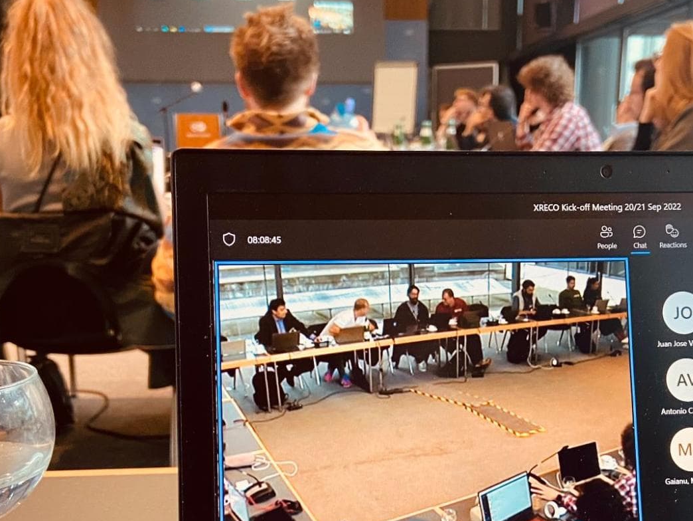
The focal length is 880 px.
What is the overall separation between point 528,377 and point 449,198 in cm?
11

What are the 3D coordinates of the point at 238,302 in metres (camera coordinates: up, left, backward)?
(-0.02, 0.05, -0.45)

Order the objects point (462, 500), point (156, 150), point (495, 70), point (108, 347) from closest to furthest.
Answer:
point (462, 500) → point (108, 347) → point (156, 150) → point (495, 70)

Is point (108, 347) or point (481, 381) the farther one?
point (108, 347)

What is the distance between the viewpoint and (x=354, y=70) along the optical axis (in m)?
8.31

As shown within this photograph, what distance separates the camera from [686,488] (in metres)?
0.45

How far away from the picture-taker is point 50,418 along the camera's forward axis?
530 millimetres

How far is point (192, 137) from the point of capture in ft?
17.4

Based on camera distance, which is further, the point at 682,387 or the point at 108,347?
the point at 108,347

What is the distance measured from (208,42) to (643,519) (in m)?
8.07

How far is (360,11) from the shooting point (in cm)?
816

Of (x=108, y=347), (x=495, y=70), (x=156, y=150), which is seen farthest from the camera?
(x=495, y=70)

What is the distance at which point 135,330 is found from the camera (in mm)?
2212

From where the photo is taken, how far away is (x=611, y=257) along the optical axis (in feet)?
1.57

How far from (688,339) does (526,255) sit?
10 centimetres

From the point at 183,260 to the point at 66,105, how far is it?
1.90m

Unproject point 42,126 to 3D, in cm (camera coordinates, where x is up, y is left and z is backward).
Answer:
(31, 73, -222)

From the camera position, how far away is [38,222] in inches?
81.7

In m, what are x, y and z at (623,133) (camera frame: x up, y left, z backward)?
(0.51, -1.13, -3.60)

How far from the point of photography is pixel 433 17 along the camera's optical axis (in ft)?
29.2

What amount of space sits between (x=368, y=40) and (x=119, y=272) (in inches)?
253

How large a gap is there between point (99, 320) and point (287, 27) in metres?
0.86

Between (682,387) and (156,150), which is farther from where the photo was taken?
(156,150)
